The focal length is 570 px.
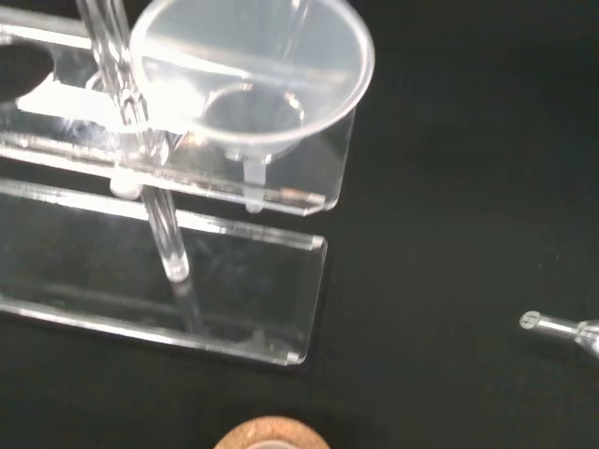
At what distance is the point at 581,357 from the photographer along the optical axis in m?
0.386

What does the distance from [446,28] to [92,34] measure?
1.347 ft

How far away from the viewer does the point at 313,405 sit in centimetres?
36.0

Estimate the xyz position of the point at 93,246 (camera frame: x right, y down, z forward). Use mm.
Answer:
(-148, 15, 408)

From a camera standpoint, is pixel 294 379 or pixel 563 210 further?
pixel 563 210

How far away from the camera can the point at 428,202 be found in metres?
0.446

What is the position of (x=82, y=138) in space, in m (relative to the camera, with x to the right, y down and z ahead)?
(-0.095, -0.037, 0.249)

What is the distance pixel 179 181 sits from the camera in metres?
0.238

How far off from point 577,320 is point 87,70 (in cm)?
34.7

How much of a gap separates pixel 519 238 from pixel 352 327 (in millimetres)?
150

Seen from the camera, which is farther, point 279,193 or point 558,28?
point 558,28

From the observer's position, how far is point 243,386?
0.363 m

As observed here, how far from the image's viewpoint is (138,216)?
423mm

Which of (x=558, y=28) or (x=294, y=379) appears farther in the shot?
(x=558, y=28)

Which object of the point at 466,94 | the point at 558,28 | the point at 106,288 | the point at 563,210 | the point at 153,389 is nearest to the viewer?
the point at 153,389

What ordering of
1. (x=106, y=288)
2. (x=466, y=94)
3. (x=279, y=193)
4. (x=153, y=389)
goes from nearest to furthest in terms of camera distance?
(x=279, y=193), (x=153, y=389), (x=106, y=288), (x=466, y=94)

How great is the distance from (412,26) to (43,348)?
0.426m

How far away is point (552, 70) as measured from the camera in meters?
0.532

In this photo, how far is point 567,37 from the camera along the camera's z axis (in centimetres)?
55.7

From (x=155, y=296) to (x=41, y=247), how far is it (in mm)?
91

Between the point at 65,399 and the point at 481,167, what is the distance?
0.348m

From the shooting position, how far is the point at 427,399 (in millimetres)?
365

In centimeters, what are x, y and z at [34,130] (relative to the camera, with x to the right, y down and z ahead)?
(-11.7, -4.1, 25.1)
